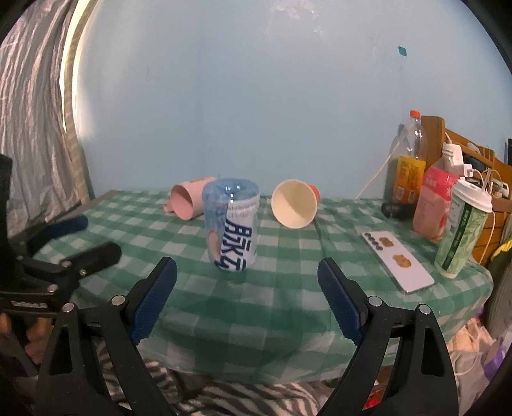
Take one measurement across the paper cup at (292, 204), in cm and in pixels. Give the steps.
True span ≈ 8.7 cm
Opposite edges: (270, 204), (317, 204)
Apparent span = 317 - 270 = 47 px
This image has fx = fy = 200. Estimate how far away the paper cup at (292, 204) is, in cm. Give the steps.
Depth = focal length * true span / apparent span = 200 * 8.7 / 47 = 37.0 cm
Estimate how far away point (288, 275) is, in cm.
23.9
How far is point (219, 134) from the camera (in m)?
0.480
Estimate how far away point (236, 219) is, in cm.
21.7
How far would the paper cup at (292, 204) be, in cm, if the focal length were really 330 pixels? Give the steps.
Depth = focal length * true span / apparent span = 330 * 8.7 / 47 = 61.1 cm
